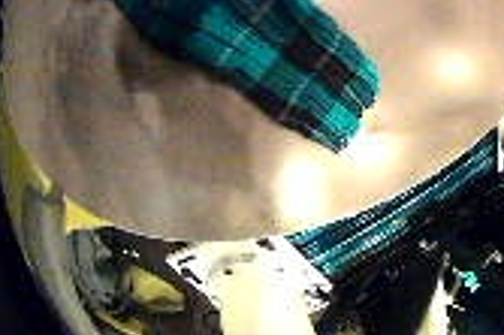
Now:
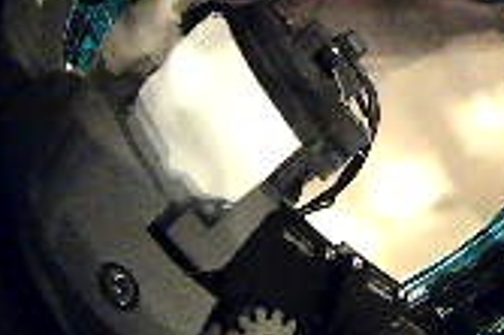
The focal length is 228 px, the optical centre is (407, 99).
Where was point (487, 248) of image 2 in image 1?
[468, 179]
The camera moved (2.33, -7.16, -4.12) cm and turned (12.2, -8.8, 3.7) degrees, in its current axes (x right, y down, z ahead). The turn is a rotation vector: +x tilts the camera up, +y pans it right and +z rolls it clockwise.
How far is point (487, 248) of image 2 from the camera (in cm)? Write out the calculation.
Same point in image 1: (468, 179)
Lens distortion: too large to triangulate
Depth: about 34.0 cm
